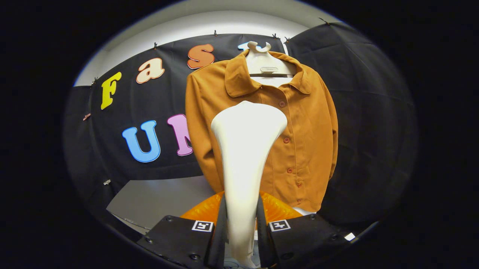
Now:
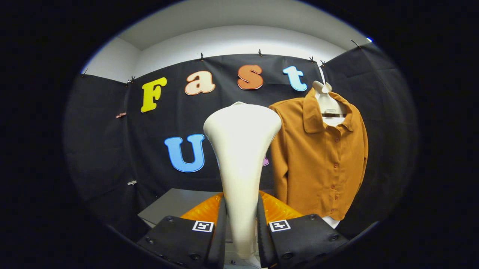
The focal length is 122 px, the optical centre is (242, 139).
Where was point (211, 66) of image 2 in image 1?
[163, 52]
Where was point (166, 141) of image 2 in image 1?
[123, 133]
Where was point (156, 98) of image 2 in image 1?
[112, 92]
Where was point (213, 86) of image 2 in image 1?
[162, 70]
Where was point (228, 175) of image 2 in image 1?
moved
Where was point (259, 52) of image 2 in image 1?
[214, 33]
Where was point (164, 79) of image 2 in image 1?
[119, 73]
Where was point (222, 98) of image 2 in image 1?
[171, 80]
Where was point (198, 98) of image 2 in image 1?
[149, 85]
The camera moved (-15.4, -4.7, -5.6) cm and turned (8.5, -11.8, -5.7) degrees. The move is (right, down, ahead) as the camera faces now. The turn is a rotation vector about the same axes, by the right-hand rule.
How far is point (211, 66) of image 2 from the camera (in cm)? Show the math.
Match in image 1: (163, 52)
Lens distortion: too large to triangulate
Depth by eye ≈ 81.1 cm
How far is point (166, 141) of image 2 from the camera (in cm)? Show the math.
Match in image 1: (123, 133)
Lens distortion: too large to triangulate
Depth by eye ≈ 82.5 cm
